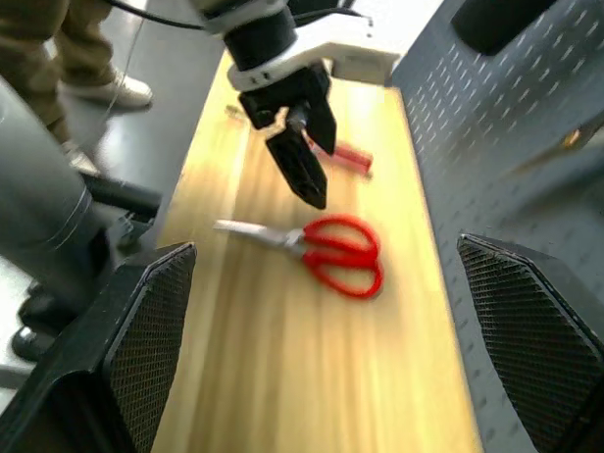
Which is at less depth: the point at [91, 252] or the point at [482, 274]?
The point at [482, 274].
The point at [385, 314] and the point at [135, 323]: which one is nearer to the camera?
The point at [135, 323].
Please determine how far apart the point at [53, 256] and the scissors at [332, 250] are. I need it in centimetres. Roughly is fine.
Approximately 25 cm.
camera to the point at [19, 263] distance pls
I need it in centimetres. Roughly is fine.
Approximately 34 cm.
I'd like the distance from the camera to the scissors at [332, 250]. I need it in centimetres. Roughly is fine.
Approximately 37 cm.
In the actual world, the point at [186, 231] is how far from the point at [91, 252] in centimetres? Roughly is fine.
Approximately 14 cm.
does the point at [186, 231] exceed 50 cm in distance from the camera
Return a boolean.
False
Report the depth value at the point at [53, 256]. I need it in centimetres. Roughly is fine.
Approximately 34 cm.
